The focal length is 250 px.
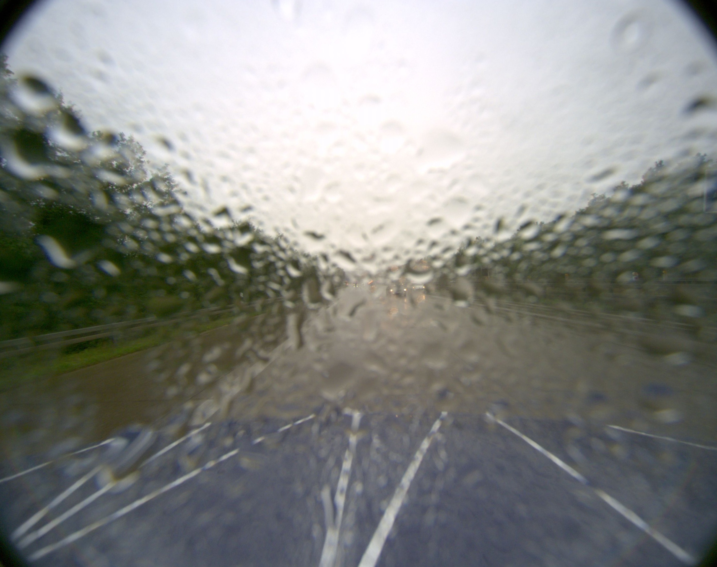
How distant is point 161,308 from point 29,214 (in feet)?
24.8

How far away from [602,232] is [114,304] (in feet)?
180

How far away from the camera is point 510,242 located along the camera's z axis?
62.0 meters

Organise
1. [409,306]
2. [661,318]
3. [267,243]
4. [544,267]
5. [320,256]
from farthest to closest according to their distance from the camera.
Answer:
1. [320,256]
2. [544,267]
3. [267,243]
4. [409,306]
5. [661,318]

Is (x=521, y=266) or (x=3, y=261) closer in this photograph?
(x=3, y=261)

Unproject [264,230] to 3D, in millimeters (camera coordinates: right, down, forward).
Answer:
(-11837, -6856, 31137)

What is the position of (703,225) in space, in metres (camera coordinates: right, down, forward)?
(37.22, -6.53, 27.29)

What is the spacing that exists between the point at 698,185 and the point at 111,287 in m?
39.1

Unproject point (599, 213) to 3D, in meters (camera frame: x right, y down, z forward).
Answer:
(40.20, -12.17, 42.21)

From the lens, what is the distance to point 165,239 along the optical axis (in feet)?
45.0

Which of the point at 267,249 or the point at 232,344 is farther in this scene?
the point at 267,249

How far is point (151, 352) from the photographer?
6754 millimetres

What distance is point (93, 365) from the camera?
551 cm

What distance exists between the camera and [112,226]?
422 inches

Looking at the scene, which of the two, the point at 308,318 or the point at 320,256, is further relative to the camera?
the point at 320,256

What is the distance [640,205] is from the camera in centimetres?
3491

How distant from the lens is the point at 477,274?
252 feet

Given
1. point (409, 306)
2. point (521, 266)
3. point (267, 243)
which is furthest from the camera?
point (521, 266)

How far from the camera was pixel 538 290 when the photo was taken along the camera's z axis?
55.3ft

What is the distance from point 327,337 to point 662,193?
1919 inches

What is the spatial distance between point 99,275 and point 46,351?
10.0 metres

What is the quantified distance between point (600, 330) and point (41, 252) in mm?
18040

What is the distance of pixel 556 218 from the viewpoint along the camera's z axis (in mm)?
62117
